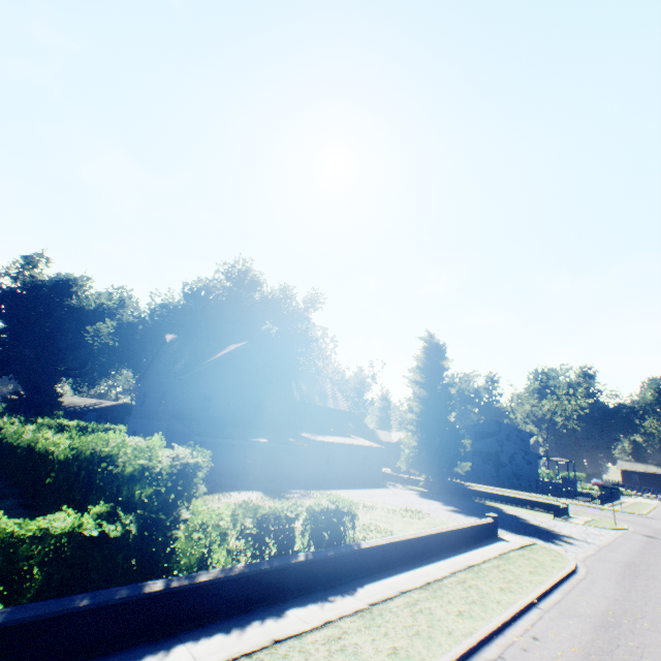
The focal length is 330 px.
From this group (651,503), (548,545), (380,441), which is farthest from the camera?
(380,441)

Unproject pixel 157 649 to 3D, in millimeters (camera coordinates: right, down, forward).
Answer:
(-2807, 5171, 5363)

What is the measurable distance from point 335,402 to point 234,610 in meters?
32.0

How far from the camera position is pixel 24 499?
1268cm

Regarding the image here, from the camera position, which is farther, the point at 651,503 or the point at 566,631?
the point at 651,503

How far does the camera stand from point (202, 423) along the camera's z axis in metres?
25.1

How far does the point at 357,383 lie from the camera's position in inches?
1959

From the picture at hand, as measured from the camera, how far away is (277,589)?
7.50 metres

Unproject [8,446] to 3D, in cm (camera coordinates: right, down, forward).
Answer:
(-1850, 668, 1900)

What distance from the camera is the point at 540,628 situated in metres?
7.69

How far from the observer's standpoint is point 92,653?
5090mm

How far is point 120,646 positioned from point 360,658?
3.97 meters

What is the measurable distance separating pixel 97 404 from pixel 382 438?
5200 centimetres

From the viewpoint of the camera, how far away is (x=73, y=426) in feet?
136

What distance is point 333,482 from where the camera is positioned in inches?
1142

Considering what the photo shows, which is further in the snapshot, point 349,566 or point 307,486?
point 307,486

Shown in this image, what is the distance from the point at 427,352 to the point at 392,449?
39.0 metres

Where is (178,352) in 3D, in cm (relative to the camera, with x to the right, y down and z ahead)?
(-1324, 193, 2872)

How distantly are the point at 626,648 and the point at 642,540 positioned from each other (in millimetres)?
17411

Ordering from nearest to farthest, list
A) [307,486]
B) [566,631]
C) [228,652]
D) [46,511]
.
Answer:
[228,652] → [566,631] → [46,511] → [307,486]

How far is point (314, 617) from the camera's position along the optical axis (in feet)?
22.5

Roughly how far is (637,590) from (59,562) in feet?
53.6

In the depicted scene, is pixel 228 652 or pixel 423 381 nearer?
pixel 228 652
